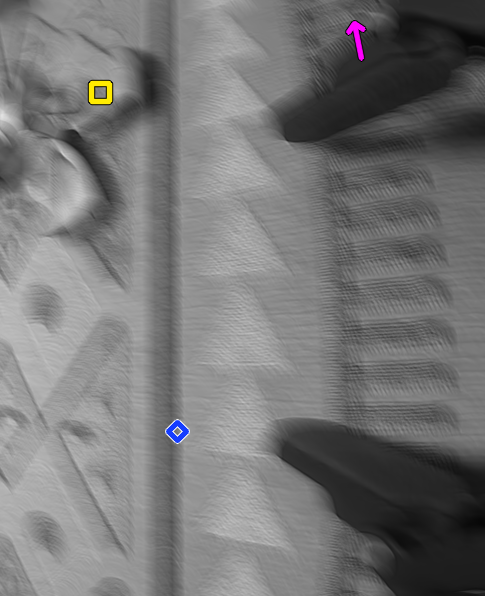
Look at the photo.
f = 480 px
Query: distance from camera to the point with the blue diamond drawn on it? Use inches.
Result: 5.8
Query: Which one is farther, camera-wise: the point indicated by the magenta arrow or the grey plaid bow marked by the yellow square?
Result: grey plaid bow marked by the yellow square
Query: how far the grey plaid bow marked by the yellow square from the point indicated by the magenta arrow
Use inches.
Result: 4.0
